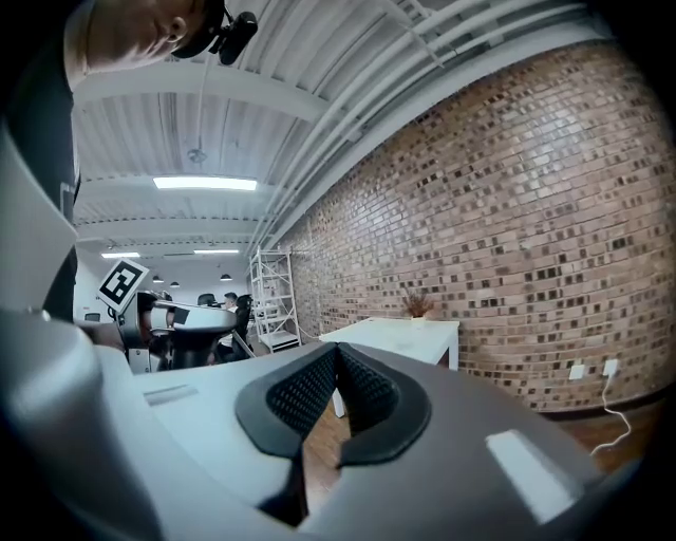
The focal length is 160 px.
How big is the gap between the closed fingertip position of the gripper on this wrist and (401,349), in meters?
0.806

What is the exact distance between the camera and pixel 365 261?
5.084 feet

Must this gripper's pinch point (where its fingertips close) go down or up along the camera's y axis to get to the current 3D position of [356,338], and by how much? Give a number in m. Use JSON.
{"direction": "down", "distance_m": 0.435}

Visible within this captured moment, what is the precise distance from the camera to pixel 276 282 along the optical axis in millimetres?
3725

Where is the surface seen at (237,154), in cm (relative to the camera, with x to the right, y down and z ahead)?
(-138.2, -151.4, 169.2)

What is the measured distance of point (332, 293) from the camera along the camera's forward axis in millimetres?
2015

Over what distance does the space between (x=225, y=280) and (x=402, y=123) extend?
238.09 inches

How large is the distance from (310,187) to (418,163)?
5.939ft

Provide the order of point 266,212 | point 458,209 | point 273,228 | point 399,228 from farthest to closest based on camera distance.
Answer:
point 273,228 → point 266,212 → point 399,228 → point 458,209

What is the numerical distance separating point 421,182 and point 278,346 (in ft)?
10.599

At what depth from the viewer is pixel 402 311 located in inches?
48.77

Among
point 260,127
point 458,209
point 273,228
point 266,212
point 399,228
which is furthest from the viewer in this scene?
point 273,228

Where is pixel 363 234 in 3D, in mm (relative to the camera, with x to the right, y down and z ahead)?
(248, -319, 1557)

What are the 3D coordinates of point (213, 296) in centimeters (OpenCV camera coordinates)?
(-218.3, 53.0, 235.2)

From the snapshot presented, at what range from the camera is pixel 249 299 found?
1.936 metres

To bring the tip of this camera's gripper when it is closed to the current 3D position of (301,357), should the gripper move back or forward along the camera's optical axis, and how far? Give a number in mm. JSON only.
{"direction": "back", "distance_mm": 22}

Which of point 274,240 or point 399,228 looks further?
point 274,240

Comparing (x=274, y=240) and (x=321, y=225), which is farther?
(x=274, y=240)

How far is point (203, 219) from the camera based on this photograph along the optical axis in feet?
10.045

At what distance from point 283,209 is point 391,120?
2142 millimetres

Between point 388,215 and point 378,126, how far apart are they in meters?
0.975

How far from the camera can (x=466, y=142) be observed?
73.9 cm

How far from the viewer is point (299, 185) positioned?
86.69 inches

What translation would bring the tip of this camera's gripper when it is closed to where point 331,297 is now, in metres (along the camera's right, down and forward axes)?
(-0.094, 0.353, 1.934)

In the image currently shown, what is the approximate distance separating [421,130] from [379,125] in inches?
20.50

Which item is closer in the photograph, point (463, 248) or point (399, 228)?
point (463, 248)

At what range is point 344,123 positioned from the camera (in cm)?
116.0
